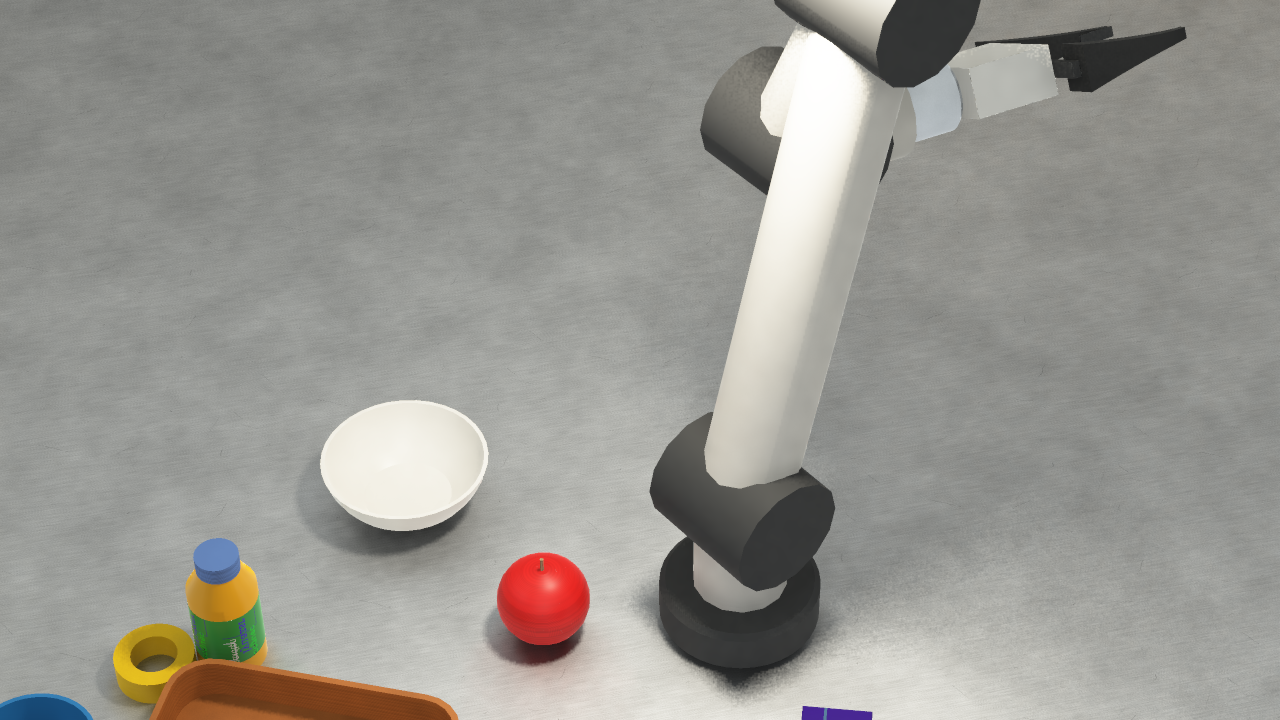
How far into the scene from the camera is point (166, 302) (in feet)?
6.951

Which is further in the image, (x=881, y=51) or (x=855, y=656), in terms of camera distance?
(x=855, y=656)

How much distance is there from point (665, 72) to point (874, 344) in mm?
383

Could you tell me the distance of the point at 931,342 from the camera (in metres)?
2.078

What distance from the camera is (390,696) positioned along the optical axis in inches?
70.22

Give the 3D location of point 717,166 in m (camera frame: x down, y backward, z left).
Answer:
(-0.161, -2.237, -0.064)

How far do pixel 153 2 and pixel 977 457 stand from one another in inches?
35.32

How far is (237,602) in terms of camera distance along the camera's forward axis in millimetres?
1792

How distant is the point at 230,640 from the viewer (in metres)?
1.810

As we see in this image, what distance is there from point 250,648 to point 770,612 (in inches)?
13.91

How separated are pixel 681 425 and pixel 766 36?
0.494m

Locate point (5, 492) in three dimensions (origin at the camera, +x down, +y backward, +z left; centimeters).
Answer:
(9.7, -196.8, 46.3)

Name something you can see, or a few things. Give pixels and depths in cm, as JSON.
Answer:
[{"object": "bowl", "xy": [404, 464], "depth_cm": 197.9}]

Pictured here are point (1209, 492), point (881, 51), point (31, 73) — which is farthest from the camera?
point (31, 73)

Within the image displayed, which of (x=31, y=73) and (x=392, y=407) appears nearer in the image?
(x=392, y=407)

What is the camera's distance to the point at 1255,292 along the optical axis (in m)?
2.117

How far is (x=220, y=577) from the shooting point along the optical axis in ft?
5.842

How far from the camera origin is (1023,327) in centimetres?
209.0
